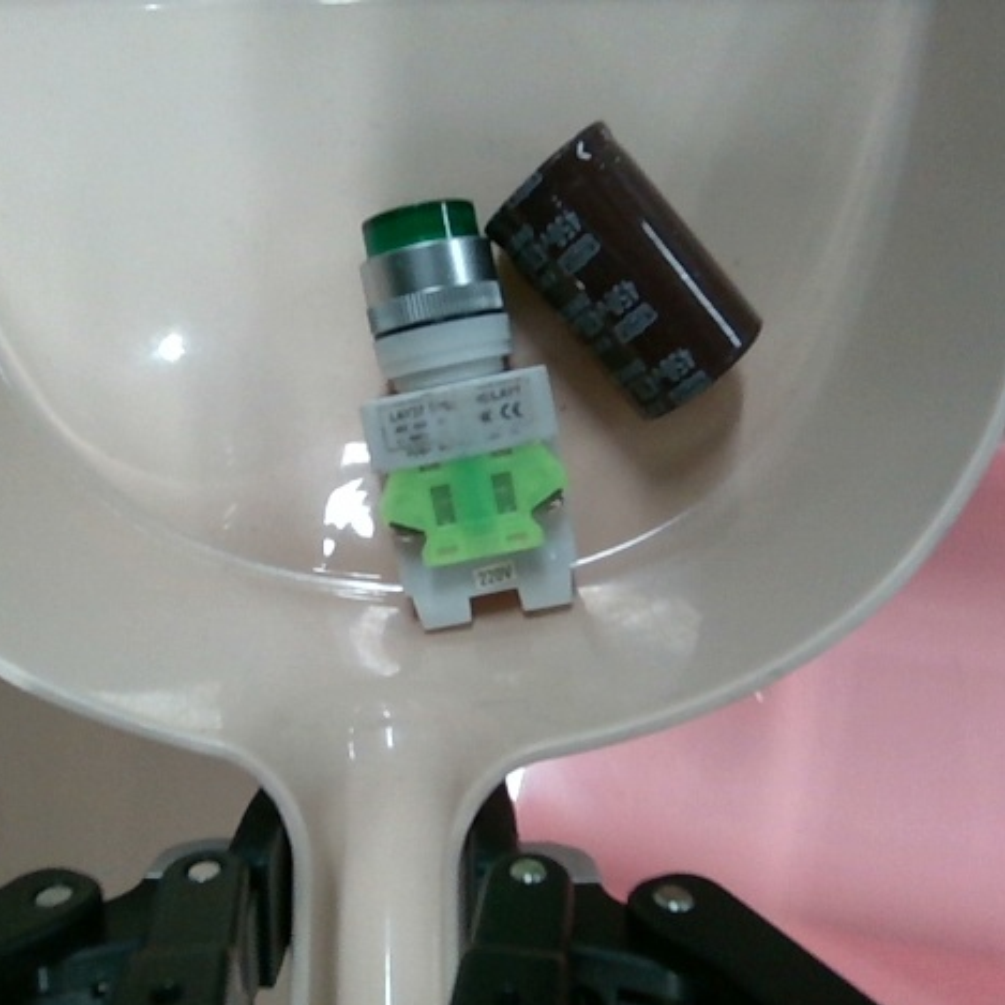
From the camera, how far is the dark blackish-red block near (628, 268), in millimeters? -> Depth: 180 mm.
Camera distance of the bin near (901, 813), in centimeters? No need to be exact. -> It's about 38 cm away.
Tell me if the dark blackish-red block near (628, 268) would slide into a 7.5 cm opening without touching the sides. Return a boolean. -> True
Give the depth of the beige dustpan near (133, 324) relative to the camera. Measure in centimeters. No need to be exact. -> About 21 cm from the camera.
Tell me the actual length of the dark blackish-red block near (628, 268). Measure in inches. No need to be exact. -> 2 in, roughly.
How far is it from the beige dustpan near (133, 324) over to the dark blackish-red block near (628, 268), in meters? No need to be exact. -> Around 0.12 m, point to point.
